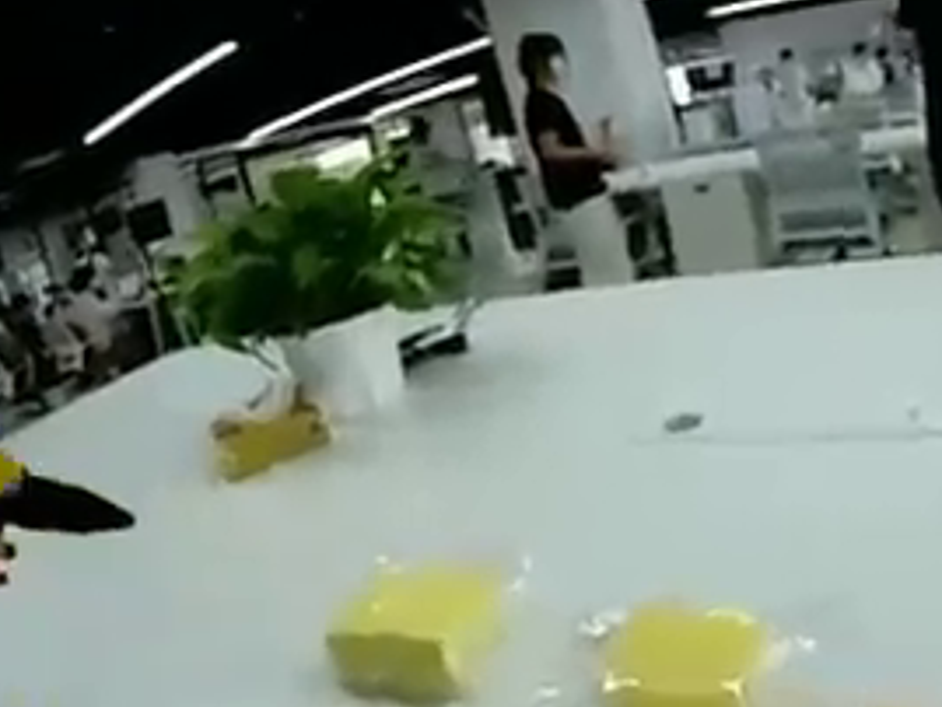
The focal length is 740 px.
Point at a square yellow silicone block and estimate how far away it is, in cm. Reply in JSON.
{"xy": [418, 628], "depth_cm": 40.0}
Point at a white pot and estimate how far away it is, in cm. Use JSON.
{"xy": [355, 369], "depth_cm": 90.2}
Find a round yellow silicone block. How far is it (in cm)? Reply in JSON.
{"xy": [684, 673], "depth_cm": 30.8}
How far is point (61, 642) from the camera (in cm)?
56.3
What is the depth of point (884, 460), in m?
0.486
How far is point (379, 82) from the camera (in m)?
5.392
